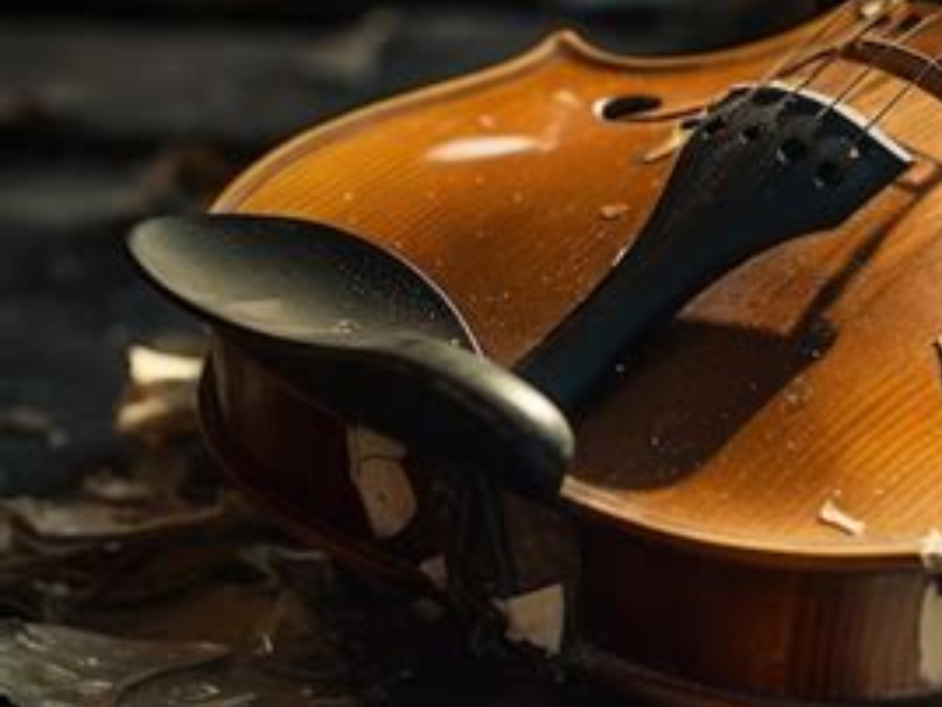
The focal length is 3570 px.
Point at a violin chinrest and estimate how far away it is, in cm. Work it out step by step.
Location: (358, 337)
Edges: (152, 218), (569, 463)
Span in the image = √((569 - 152)² + (463 - 218)²) = 484 px
Actual span ≈ 9.7 cm
Depth = focal length × actual span / span in the image = 3570 × 9.7 / 484 = 71.5 cm
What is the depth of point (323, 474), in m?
0.750
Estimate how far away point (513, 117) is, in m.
0.820
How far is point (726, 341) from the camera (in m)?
0.740
